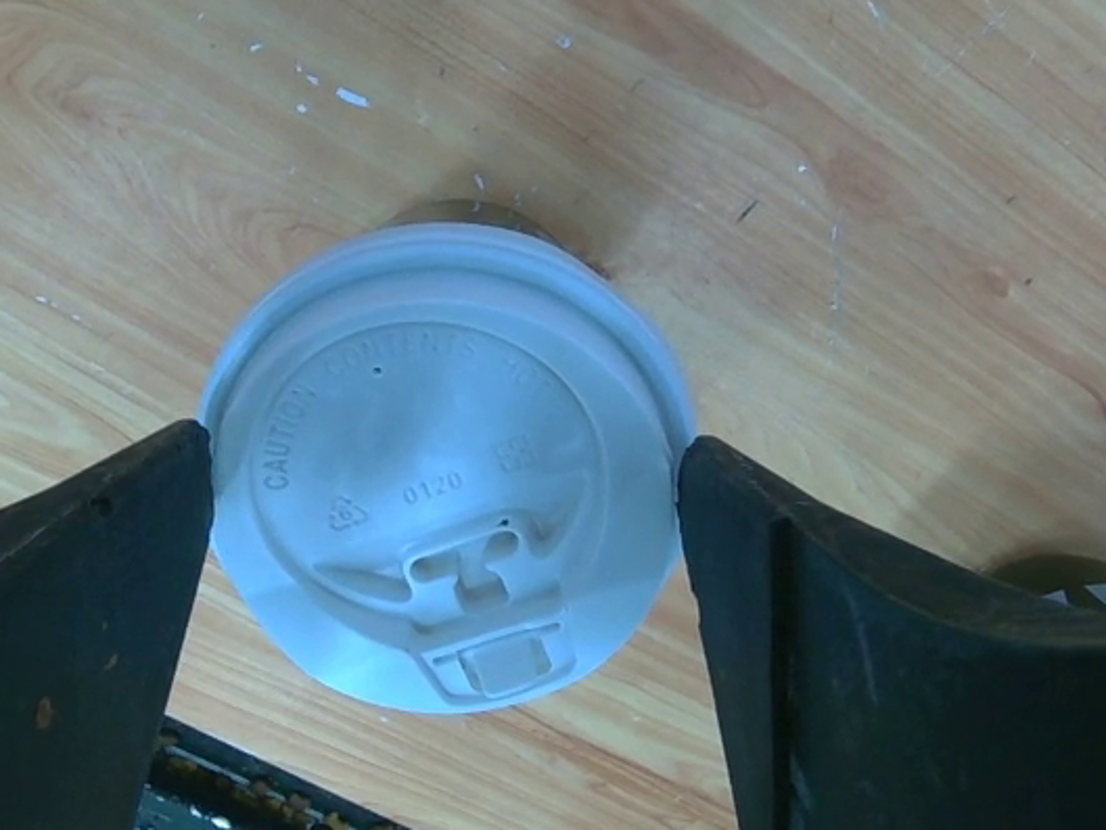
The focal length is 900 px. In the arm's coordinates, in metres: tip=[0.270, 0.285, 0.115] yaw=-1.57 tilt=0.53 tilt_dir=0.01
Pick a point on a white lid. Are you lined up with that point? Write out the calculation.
White lid: at (452, 423)
Where the gripper would land: (442, 444)
Gap right in the image: about 0.002 m
Gap up in the image: about 0.006 m
Image right, in the arm's axes = (cos(yaw), sin(yaw)) = (cos(-1.57), sin(-1.57)) = (0.001, -1.000)
Image up, in the arm's axes = (-sin(yaw), cos(yaw)) = (1.000, 0.001)
Move = gap right * image right + gap up * image up = 0.002 * (0.001, -1.000) + 0.006 * (1.000, 0.001) = (0.006, -0.002) m
Goal = tip + move = (0.270, 0.285) + (0.006, -0.002) = (0.276, 0.283) m
Length of the move = sqrt(0.006^2 + (-0.002)^2) = 0.006 m
Lined up (within 0.02 m)? 0.006 < 0.02, so yes
